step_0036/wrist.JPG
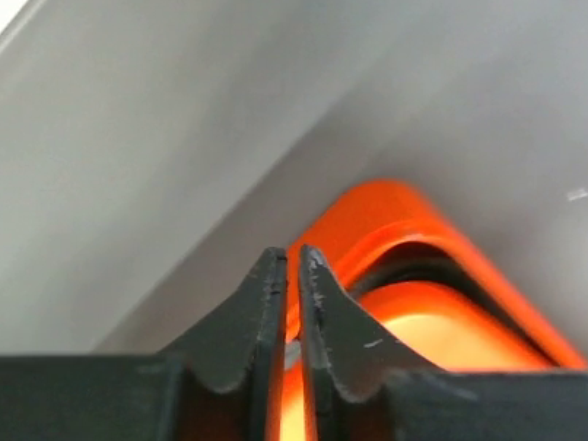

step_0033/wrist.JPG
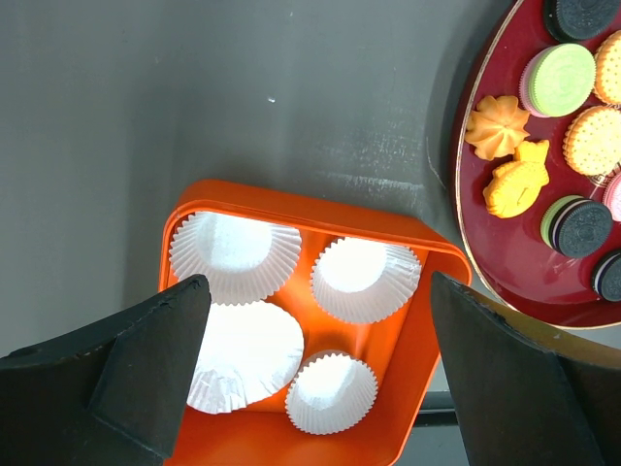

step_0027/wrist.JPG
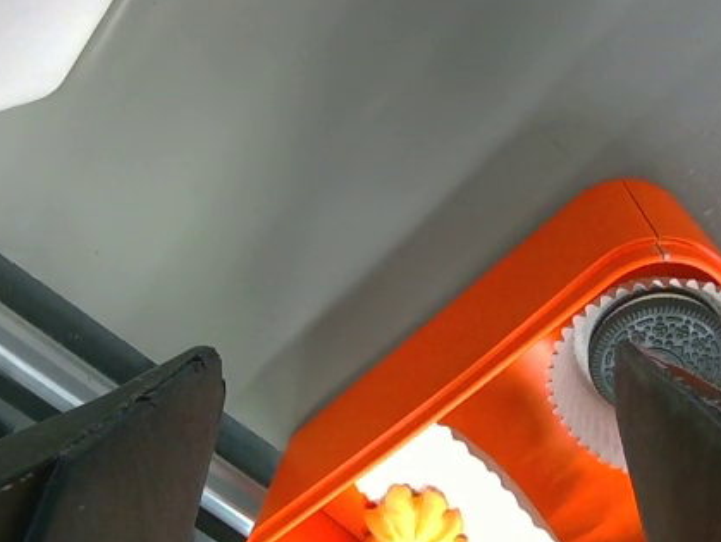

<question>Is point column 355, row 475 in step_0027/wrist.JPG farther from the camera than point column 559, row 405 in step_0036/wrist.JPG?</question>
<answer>Yes</answer>
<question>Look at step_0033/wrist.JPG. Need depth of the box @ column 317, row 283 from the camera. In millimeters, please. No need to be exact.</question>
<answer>255</answer>
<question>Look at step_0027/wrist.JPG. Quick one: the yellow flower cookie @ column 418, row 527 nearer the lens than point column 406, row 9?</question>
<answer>No</answer>
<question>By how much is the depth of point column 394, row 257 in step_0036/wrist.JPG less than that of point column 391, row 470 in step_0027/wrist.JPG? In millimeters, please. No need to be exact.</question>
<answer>80</answer>
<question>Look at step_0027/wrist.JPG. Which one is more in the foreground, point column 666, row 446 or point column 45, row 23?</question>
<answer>point column 666, row 446</answer>
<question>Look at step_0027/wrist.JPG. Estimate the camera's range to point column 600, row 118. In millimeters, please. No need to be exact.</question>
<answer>200</answer>
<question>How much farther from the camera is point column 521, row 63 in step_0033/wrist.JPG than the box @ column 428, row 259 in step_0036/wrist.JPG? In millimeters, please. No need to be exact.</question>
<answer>67</answer>
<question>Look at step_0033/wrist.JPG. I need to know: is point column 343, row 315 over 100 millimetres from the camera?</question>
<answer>Yes</answer>
